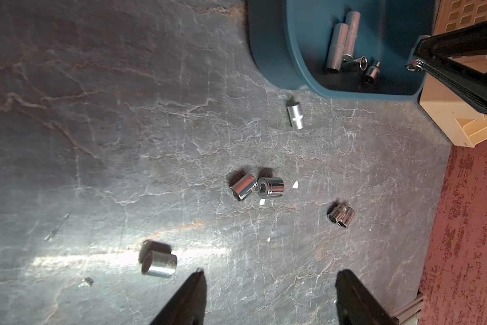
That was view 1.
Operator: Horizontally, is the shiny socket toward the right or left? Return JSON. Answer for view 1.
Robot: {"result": "right"}
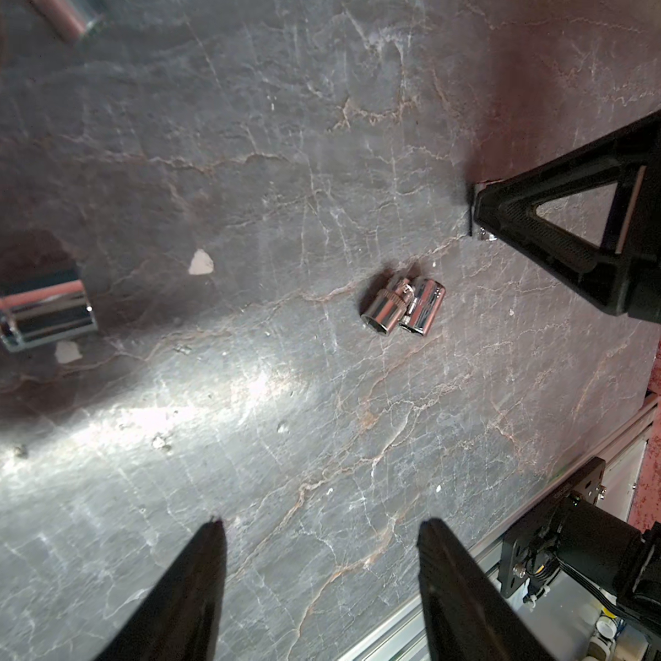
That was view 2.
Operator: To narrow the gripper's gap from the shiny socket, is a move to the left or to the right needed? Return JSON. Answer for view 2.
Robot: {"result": "left"}
